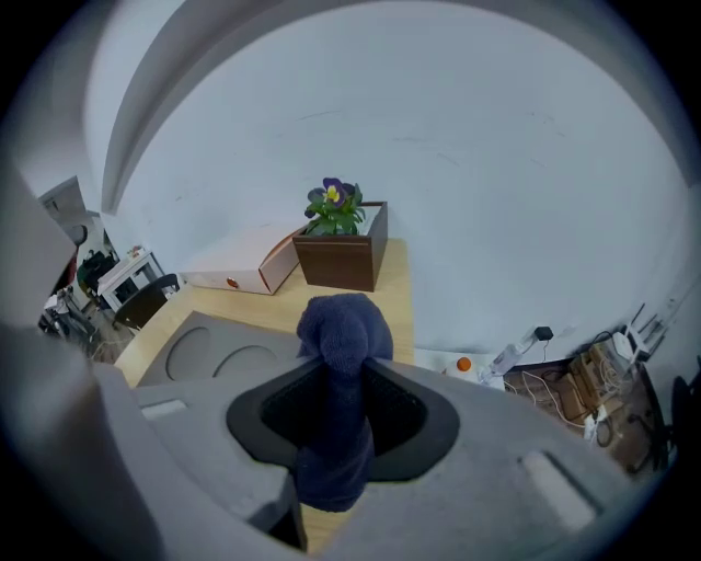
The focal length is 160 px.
Prompt: How much more remote from the camera is the surface at (464, 236) than the cloth at (341, 367)?
Response: 10.1 in

Prompt: How much more remote from the camera is the surface at (459, 284) than the grey box at (209, 353)?
Response: 11.2 in

Prompt: How much more remote from the camera is the surface at (448, 275) than the surface at (357, 324)?
Response: 12.8 in

Prompt: How much more remote from the camera is the surface at (439, 261) than the surface at (345, 270)?
Response: 6.0 in

Prompt: What is the distance between the grey box at (209, 353) and the cloth at (341, 367), measured point to point?
Response: 6.6 in

Prompt: Please give distance of the surface at (435, 267) from the surface at (459, 284).
Response: 3.9 in

